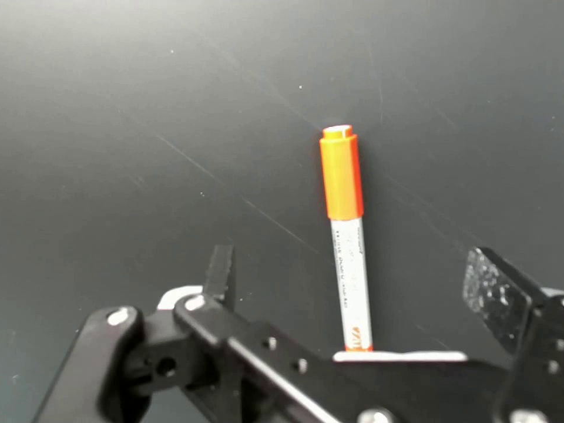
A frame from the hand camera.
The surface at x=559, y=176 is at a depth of 0.239 m.
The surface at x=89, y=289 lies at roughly 0.269 m from the camera.
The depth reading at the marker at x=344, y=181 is 0.228 m.
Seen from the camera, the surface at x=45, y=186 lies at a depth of 0.252 m.
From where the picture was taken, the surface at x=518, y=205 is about 0.244 m away.
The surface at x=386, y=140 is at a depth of 0.237 m.
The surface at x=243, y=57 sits 0.228 m from the camera.
